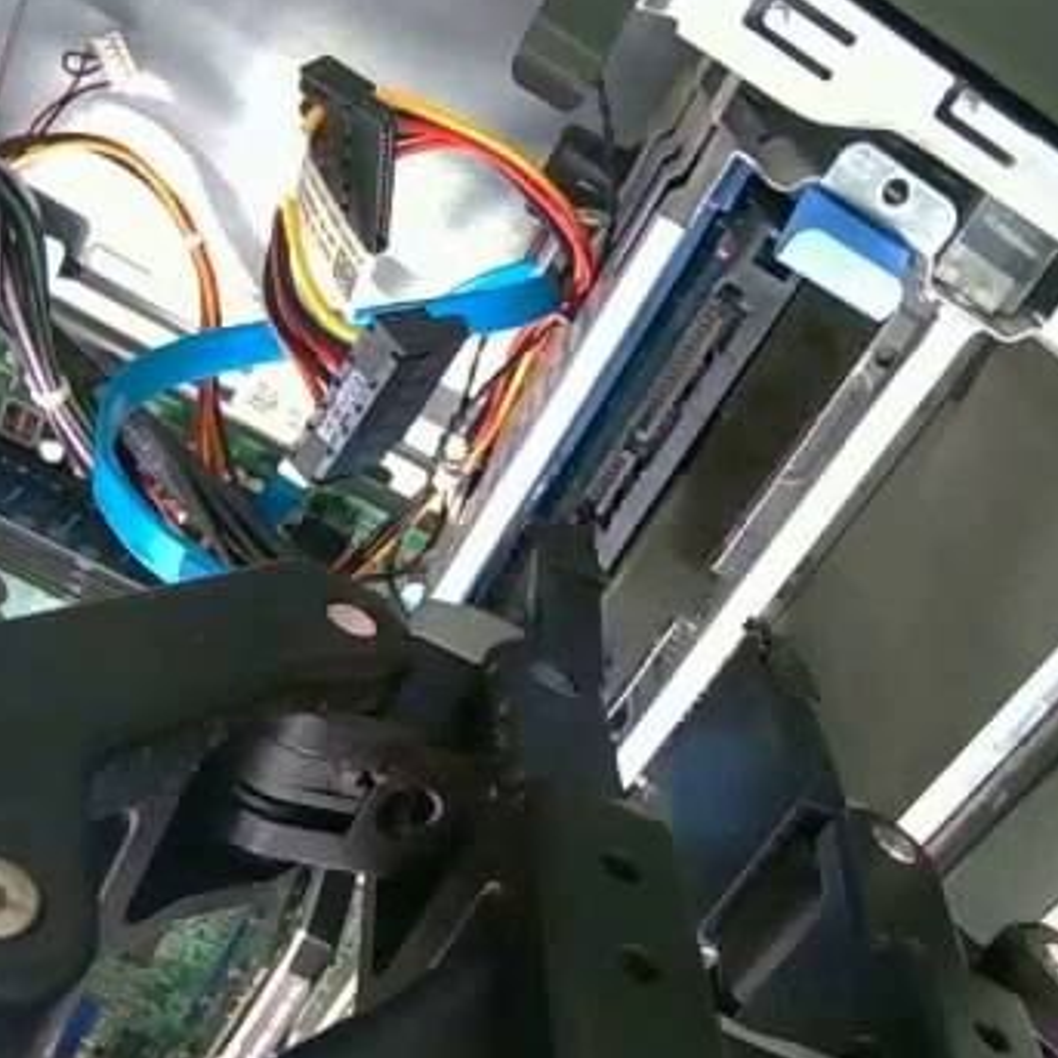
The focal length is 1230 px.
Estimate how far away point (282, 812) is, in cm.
10.3
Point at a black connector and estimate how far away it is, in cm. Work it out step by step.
Position in the image: (399, 359)
Edges: (330, 480), (427, 312)
Size in the image = √((427 − 330)² + (480 − 312)²) = 194 px
Real size ≈ 2.4 cm
Depth = focal length × real size ÷ size in the image = 1230 × 2.4 ÷ 194 = 15.2 cm
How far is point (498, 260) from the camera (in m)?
0.31
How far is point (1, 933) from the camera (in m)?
0.07
